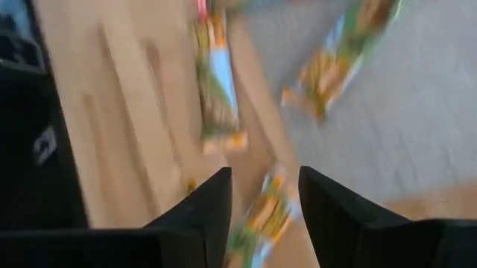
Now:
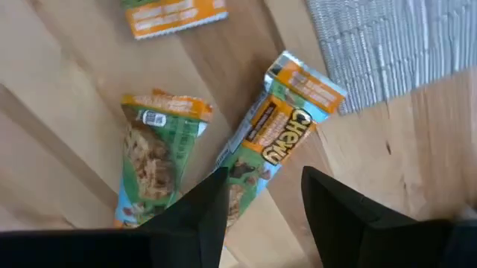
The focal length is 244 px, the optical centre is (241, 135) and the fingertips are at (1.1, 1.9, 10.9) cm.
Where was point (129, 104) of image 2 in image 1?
[192, 184]
